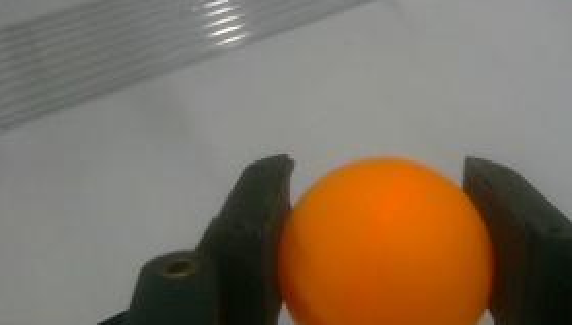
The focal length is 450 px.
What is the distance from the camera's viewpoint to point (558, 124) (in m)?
0.199

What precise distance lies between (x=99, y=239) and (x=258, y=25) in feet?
0.485

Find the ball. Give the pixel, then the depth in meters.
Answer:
(387, 264), 0.068 meters

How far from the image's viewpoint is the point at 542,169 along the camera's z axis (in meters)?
0.183

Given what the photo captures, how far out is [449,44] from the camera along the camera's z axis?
0.244 m

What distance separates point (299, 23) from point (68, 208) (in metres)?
0.157

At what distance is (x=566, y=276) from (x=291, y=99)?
17.1 centimetres

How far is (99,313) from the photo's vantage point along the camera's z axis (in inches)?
6.39

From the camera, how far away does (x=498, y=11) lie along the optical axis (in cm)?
26.1

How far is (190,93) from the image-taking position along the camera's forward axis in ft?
0.766

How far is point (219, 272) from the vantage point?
0.237 feet

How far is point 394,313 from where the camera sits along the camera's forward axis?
6.8 centimetres

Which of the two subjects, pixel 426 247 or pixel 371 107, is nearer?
pixel 426 247

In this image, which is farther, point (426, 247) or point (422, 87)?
point (422, 87)

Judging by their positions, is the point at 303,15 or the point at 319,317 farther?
the point at 303,15

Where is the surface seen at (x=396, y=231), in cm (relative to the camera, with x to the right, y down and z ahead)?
(1.7, 1.1, 6.9)

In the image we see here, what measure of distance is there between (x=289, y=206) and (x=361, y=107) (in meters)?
0.134

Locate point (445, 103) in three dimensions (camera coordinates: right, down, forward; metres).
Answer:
(0.079, -0.029, 0.214)
